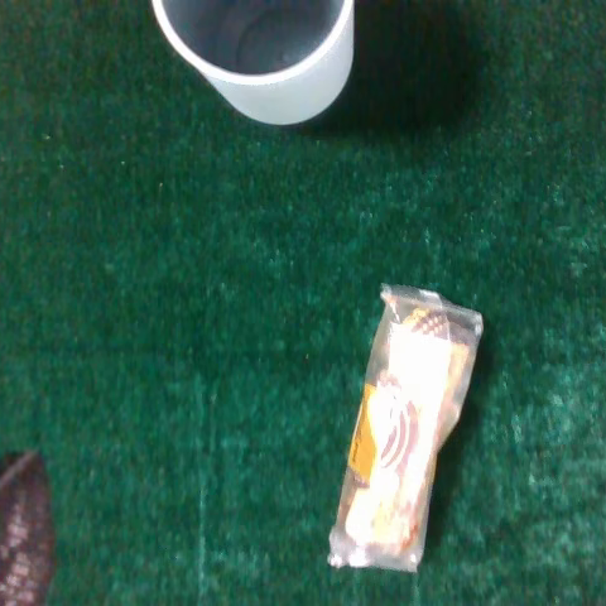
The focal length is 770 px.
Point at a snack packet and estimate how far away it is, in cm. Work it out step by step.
Position in the image: (427, 337)
Edges: (377, 567), (435, 293)
Size in the image = sqrt((435 - 377)^2 + (567 - 293)^2) = 280 px
Actual size ≈ 13.2 cm
Distance = focal length * actual size / size in the image = 770 * 13.2 / 280 = 36.3 cm
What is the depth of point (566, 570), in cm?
38.2
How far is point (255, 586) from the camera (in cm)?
38.9
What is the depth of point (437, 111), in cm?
37.5
